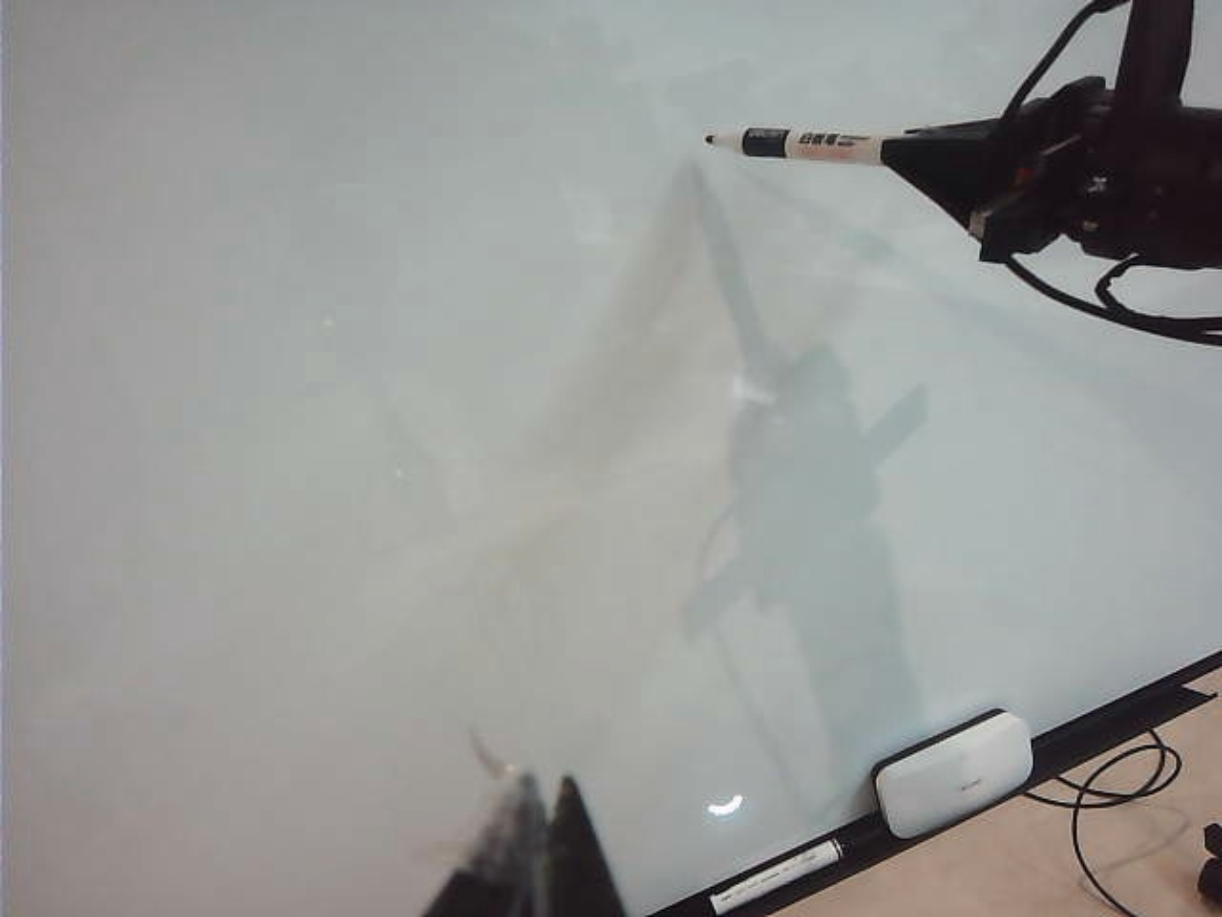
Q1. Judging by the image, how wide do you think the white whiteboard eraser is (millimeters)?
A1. 64 mm

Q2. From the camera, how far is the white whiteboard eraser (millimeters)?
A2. 671 mm

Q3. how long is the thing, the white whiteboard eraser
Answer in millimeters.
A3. 133 mm

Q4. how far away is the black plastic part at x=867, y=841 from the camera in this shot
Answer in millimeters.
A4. 680 mm

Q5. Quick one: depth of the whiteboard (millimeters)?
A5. 509 mm

